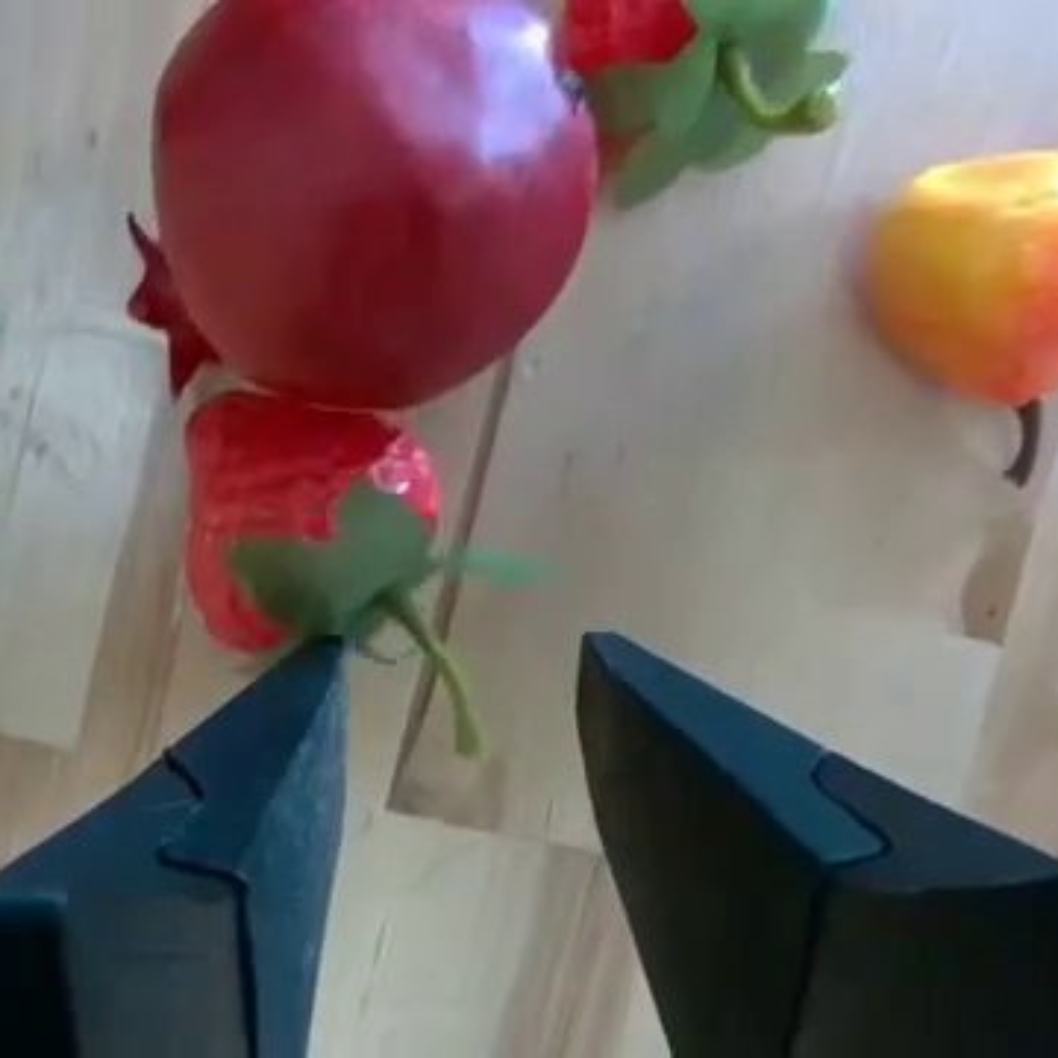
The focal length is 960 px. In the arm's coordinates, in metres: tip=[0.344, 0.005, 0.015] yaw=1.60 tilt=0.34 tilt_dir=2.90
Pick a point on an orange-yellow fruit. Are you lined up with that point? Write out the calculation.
Orange-yellow fruit: at (1009, 265)
Spot straight below the gripper: (449, 652)
Offset right in the picture ≈ 0.065 m
Offset up in the picture ≈ 0.050 m
Picture right, in the arm's axes = (cos(yaw), sin(yaw)) = (cos(1.60), sin(1.60)) = (-0.029, 1.000)
Picture up, in the arm's axes = (-sin(yaw), cos(yaw)) = (-1.000, -0.029)
Move = offset right * picture right + offset up * picture up = 0.065 * (-0.029, 1.000) + 0.050 * (-1.000, -0.029) = (-0.052, 0.064) m
Target = tip + move = (0.344, 0.005) + (-0.052, 0.064) = (0.292, 0.069) m
Distance to move = sqrt((-0.052)^2 + 0.064^2) = 0.082 m
Lined up (within 0.02 m)? 0.082 >= 0.02, so no
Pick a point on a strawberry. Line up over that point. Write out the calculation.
Strawberry: at (304, 545)
Spot straight below the gripper: (449, 652)
Offset right in the picture ≈ -0.021 m
Offset up in the picture ≈ 0.017 m
Picture right, in the arm's axes = (cos(yaw), sin(yaw)) = (cos(1.60), sin(1.60)) = (-0.029, 1.000)
Picture up, in the arm's axes = (-sin(yaw), cos(yaw)) = (-1.000, -0.029)
Move = offset right * picture right + offset up * picture up = -0.021 * (-0.029, 1.000) + 0.017 * (-1.000, -0.029) = (-0.016, -0.021) m
Target = tip + move = (0.344, 0.005) + (-0.016, -0.021) = (0.328, -0.016) m
Distance to move = sqrt((-0.016)^2 + (-0.021)^2) = 0.026 m
Lined up before the move (within 0.02 m)? 0.026 >= 0.02, so no
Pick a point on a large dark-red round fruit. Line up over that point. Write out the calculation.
Large dark-red round fruit: at (374, 180)
Spot straight below the gripper: (449, 652)
Offset right in the picture ≈ -0.015 m
Offset up in the picture ≈ 0.048 m
Picture right, in the arm's axes = (cos(yaw), sin(yaw)) = (cos(1.60), sin(1.60)) = (-0.029, 1.000)
Picture up, in the arm's axes = (-sin(yaw), cos(yaw)) = (-1.000, -0.029)
Move = offset right * picture right + offset up * picture up = -0.015 * (-0.029, 1.000) + 0.048 * (-1.000, -0.029) = (-0.048, -0.016) m
Target = tip + move = (0.344, 0.005) + (-0.048, -0.016) = (0.296, -0.011) m
Distance to move = sqrt((-0.048)^2 + (-0.016)^2) = 0.051 m
Lined up before the move (within 0.02 m)? 0.051 >= 0.02, so no
